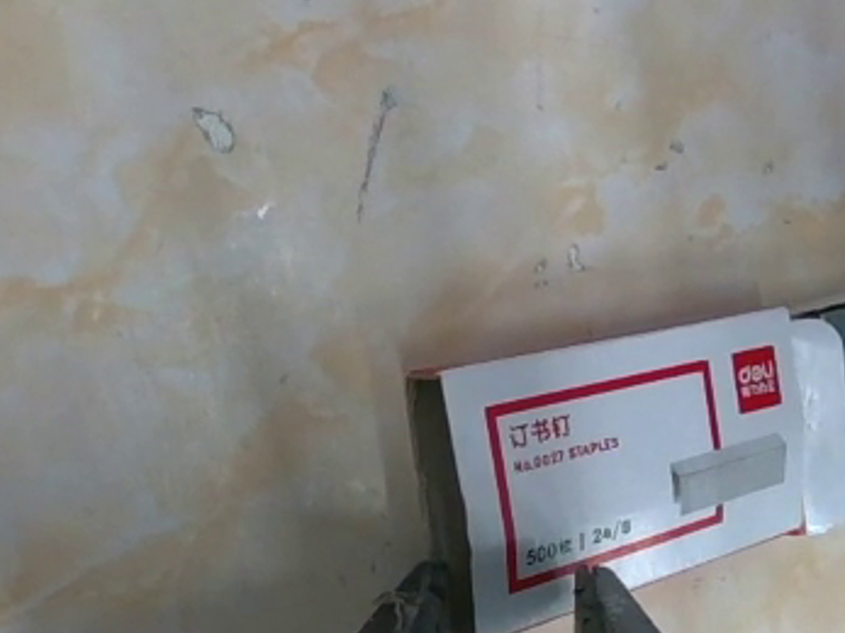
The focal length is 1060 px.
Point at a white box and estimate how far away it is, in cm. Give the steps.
Pixel: (610, 451)
Edges: (594, 344), (638, 583)
Span in pixels = √((638 − 594)² + (583 − 344)²) = 243 px
Real span ≈ 3.7 cm
Depth = focal length × real span / span in pixels = 1060 × 3.7 / 243 = 16.1 cm
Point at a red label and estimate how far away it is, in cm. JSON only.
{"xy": [753, 361], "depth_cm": 17.1}
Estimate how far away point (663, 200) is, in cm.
17.2
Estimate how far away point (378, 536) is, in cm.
14.8
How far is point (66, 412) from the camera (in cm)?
12.3
